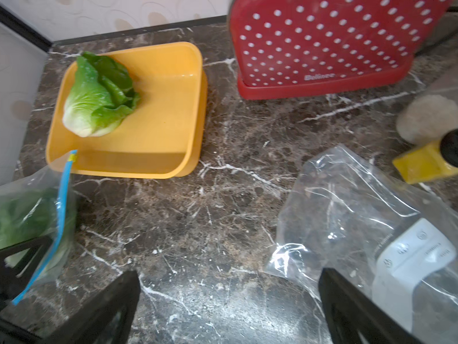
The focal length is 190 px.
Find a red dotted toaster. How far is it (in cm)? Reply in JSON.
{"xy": [310, 47], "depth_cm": 25.5}
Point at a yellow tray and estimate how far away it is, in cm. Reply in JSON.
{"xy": [152, 147], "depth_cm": 42.6}
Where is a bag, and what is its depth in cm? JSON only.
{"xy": [360, 224], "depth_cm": 30.2}
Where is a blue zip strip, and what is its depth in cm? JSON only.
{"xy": [64, 183], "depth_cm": 36.9}
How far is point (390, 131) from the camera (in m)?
0.312
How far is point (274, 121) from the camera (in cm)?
36.7
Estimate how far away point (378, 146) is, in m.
0.313
